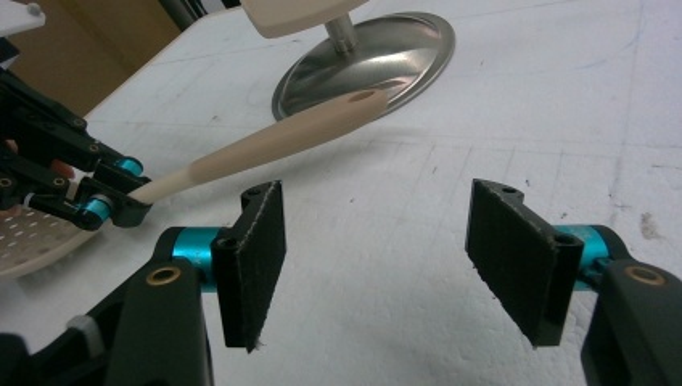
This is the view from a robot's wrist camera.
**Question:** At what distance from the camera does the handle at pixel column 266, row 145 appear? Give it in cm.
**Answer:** 18.3 cm.

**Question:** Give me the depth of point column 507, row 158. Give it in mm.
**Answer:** 162 mm.

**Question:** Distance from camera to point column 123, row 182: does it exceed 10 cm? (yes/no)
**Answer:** Yes.

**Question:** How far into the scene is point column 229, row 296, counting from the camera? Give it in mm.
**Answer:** 71 mm.

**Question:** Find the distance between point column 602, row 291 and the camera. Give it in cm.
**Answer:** 6.2 cm.

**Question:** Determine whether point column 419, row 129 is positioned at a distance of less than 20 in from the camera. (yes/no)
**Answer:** Yes.

